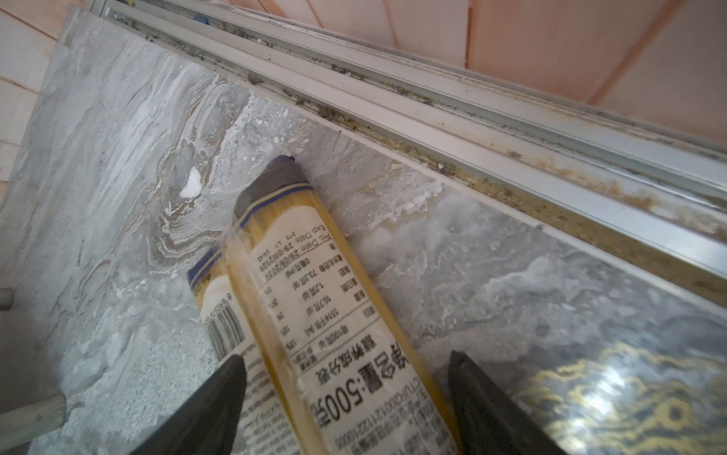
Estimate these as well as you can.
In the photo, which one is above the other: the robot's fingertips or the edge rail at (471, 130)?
the edge rail at (471, 130)
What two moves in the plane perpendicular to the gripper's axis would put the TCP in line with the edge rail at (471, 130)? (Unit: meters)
0.071 meters right, 0.067 meters up
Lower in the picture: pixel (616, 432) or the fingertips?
pixel (616, 432)
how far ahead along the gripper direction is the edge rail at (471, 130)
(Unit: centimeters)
9.5 centimeters
